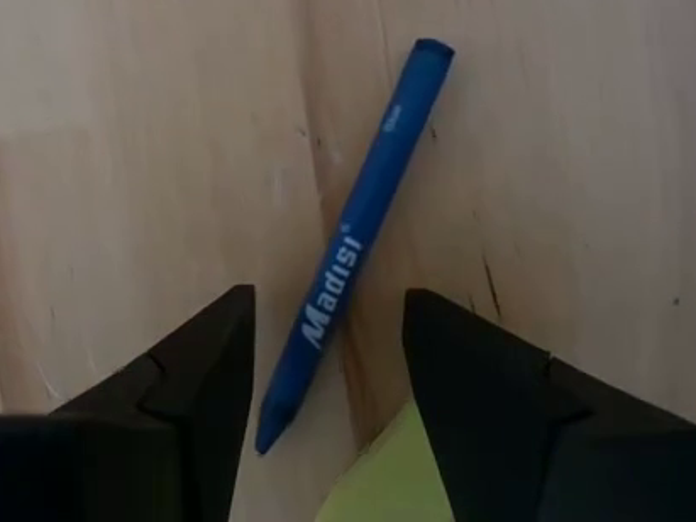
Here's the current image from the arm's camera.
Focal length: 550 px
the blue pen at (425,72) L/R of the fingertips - Right.
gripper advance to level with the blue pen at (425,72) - 7 millimetres.
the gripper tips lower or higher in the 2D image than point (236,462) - Higher.
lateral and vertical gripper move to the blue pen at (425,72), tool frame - Right by 14 millimetres, up by 47 millimetres.
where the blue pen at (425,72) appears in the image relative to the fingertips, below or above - Above.
